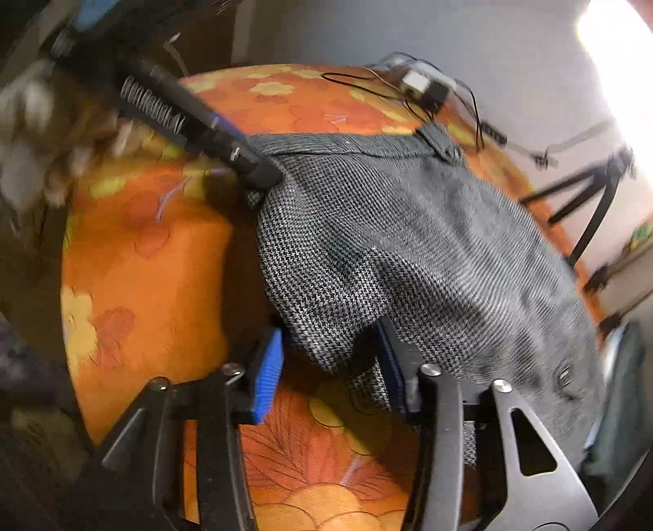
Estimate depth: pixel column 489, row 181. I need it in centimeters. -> 29.0 centimeters.
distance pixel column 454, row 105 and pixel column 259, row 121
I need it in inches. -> 16.4 inches.
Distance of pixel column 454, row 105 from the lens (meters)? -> 0.406 meters.
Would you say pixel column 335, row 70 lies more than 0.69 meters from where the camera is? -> No.
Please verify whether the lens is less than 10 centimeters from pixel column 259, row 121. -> No.
